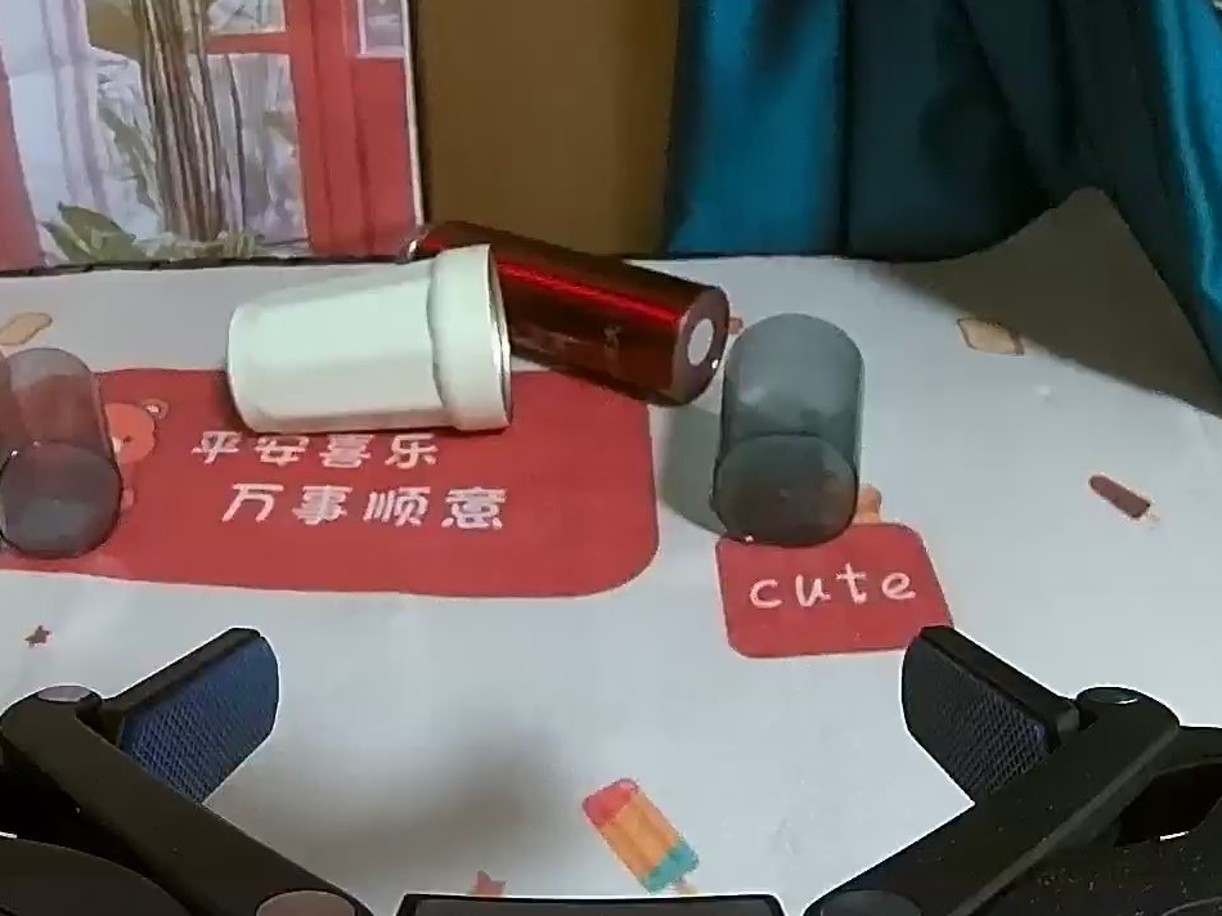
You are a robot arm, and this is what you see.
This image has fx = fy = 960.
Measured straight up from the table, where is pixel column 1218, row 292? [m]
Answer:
About 0.086m
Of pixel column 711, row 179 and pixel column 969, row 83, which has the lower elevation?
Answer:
Pixel column 711, row 179
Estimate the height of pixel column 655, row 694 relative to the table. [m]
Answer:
About 0.000m
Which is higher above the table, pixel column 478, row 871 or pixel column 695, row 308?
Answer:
Pixel column 695, row 308
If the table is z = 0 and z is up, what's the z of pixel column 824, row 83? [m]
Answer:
About 0.127m
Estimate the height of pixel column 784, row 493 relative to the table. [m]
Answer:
About 0.033m
